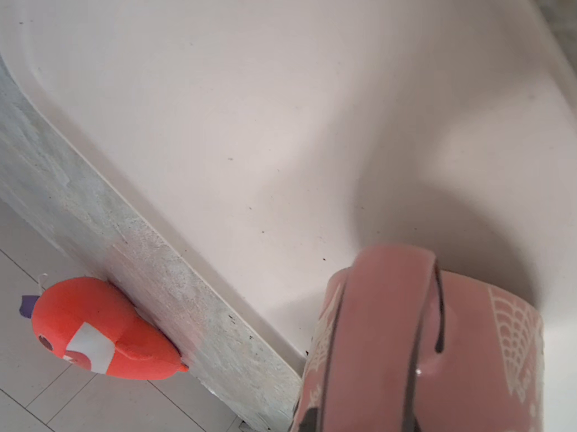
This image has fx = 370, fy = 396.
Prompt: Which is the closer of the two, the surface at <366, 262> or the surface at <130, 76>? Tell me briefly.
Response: The surface at <366, 262>, I think.

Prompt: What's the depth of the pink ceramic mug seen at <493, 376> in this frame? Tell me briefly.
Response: I'd say 8.7 centimetres.

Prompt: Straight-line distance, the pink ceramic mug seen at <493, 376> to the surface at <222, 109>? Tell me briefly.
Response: Straight line: 14.4 centimetres.

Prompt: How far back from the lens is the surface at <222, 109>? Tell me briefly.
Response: Its depth is about 17.4 centimetres.

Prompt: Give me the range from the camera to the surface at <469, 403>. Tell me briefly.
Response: Looks like 8.4 centimetres.

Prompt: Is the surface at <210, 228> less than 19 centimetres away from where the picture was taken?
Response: No

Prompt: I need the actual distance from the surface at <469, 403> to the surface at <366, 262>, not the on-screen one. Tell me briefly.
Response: Best guess: 4.2 centimetres.

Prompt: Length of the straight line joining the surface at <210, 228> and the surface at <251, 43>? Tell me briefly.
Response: Approximately 14.4 centimetres.

